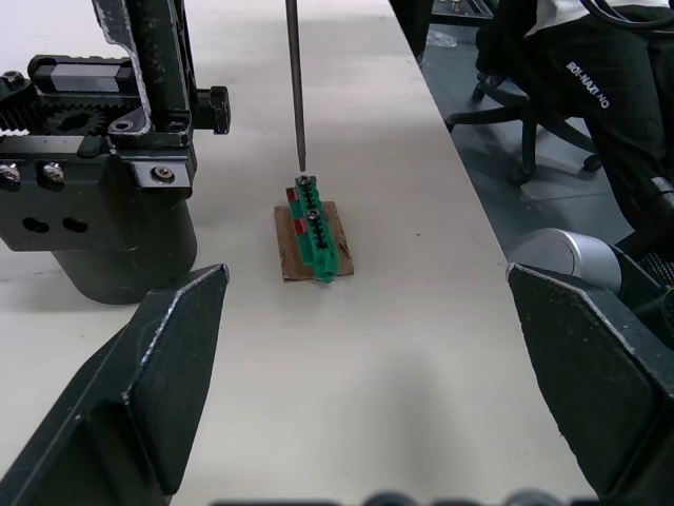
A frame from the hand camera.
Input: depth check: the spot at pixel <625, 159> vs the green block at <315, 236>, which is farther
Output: The spot at pixel <625, 159>
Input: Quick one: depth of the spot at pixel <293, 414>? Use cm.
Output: Approx. 12.6 cm
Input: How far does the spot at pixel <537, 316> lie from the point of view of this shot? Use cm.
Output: Approx. 8.6 cm
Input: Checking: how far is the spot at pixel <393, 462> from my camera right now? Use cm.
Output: Approx. 11.9 cm
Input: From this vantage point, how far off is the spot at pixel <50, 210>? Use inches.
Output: Approx. 4.1 in
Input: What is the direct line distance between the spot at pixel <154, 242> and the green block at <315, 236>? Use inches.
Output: Approx. 2.2 in
